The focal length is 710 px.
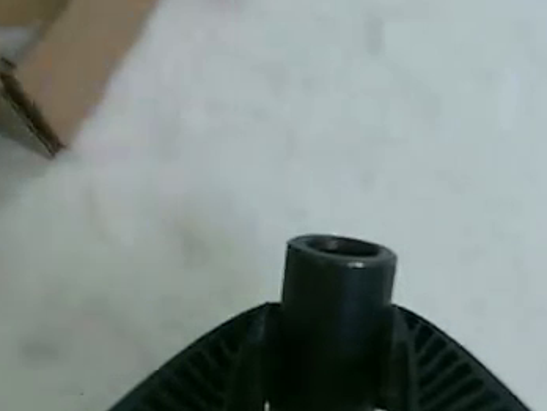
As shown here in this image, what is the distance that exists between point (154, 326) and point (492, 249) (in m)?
0.082

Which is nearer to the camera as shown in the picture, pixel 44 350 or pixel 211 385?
pixel 211 385

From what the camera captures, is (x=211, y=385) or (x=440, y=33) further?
(x=440, y=33)

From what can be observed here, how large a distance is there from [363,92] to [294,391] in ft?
0.293

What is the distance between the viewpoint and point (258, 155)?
0.177 m

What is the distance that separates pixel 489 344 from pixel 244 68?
0.091 metres

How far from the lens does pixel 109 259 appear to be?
0.170m

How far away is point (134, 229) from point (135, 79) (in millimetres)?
38

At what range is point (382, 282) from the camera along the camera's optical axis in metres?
0.115

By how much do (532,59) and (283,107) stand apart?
68 millimetres

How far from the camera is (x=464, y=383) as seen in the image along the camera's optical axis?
10.2cm

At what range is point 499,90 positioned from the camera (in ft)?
0.593

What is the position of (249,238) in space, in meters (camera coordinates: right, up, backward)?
(-0.006, -0.008, -0.171)

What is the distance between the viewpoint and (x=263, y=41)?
18.5 cm

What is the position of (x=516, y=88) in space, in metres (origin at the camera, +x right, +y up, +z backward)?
(0.063, 0.031, -0.181)

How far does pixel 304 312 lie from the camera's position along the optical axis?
0.116m

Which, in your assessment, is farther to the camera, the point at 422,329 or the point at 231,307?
the point at 231,307

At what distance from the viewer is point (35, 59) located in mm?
144

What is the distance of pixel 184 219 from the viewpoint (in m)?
0.173

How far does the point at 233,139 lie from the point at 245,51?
0.95 inches

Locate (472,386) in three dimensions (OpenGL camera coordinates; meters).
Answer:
(0.029, -0.027, -0.102)
